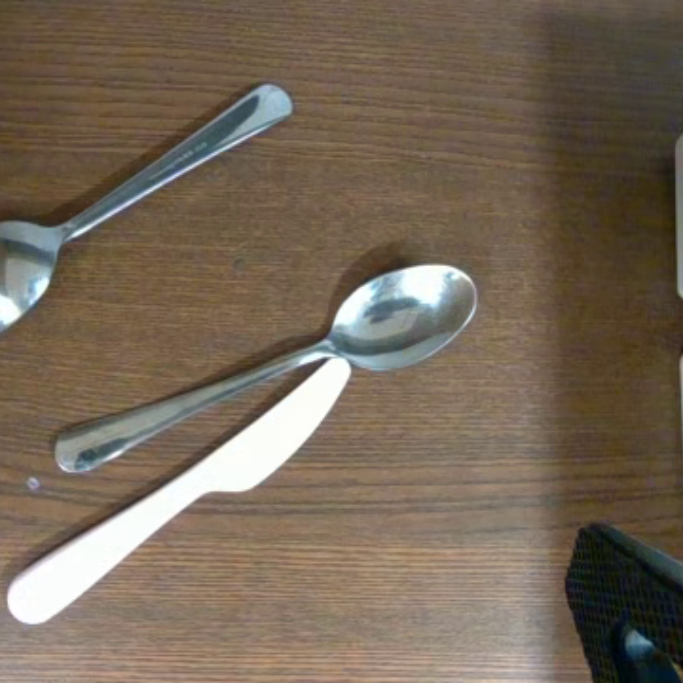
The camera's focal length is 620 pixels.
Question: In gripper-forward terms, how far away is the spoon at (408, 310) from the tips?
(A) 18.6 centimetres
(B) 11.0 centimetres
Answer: A

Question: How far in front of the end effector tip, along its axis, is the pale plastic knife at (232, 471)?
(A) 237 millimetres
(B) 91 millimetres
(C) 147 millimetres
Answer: C

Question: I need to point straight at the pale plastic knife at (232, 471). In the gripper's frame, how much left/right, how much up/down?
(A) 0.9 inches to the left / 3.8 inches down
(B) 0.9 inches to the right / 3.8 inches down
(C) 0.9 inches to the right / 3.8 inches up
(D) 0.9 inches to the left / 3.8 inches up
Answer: A

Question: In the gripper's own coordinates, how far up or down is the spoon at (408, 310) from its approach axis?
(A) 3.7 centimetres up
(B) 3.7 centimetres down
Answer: B

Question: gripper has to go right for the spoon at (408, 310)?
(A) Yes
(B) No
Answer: A

